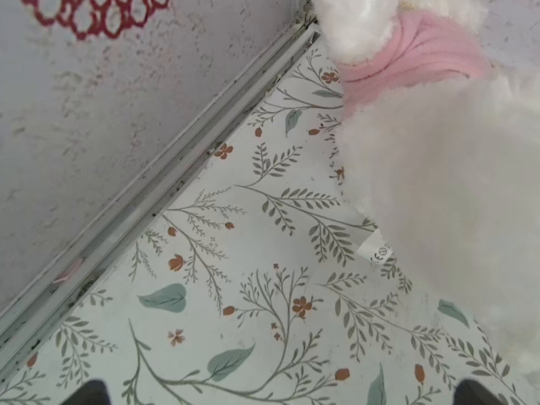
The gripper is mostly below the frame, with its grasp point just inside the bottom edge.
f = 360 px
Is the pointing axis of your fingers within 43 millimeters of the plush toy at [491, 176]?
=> nope
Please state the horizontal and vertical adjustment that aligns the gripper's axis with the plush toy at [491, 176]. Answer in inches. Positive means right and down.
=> [2.3, -1.8]
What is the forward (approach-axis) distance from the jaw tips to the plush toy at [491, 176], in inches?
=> 1.2
